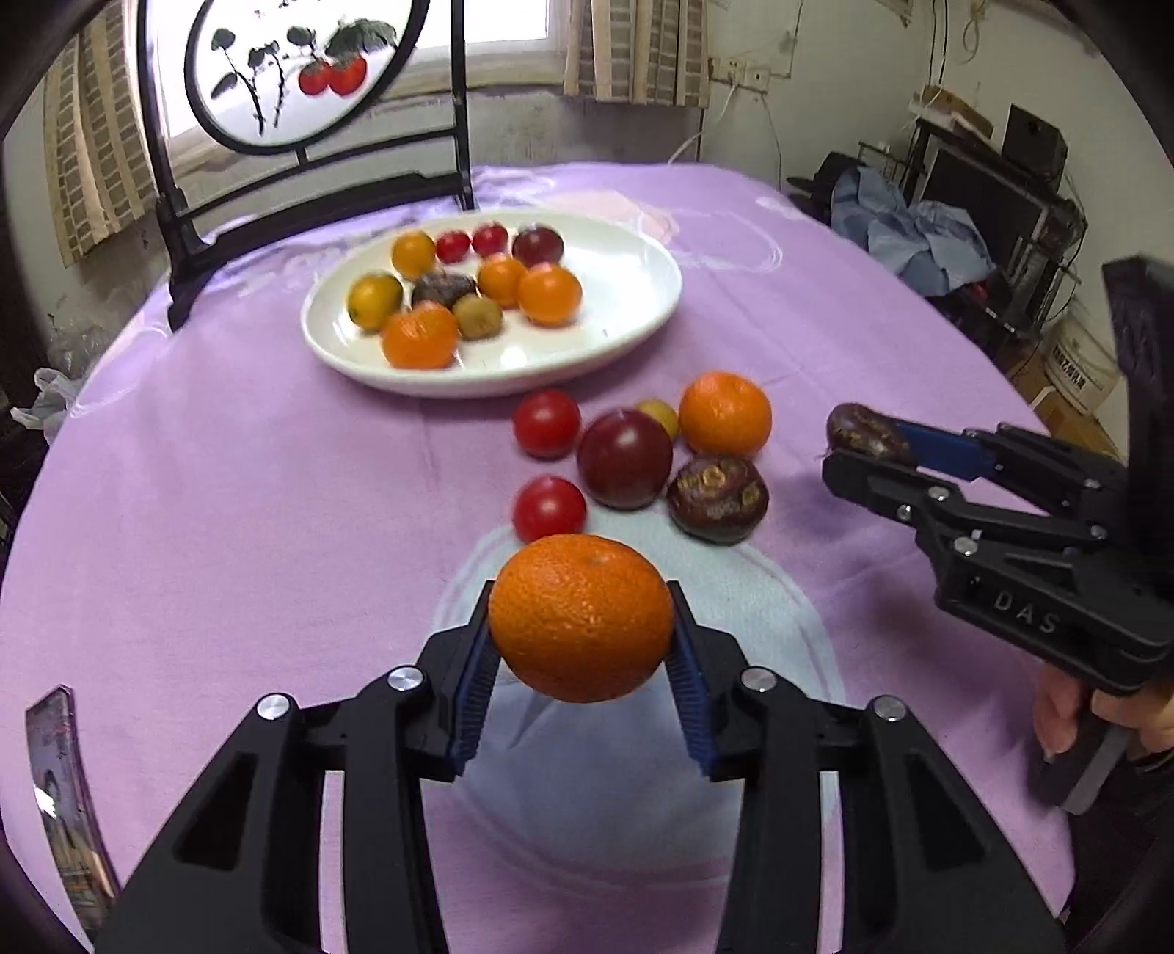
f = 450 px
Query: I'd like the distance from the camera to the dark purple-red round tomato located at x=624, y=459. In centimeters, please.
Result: 17.7 cm
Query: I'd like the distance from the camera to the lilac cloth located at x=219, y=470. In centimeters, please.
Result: 19.8 cm
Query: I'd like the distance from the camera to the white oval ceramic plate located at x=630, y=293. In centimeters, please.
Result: 29.7 cm
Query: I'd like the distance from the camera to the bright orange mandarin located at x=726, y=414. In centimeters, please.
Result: 19.4 cm
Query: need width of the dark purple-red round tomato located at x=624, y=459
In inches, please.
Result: 1.6 in
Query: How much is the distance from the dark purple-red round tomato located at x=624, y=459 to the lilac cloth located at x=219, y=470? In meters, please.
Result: 0.225 m
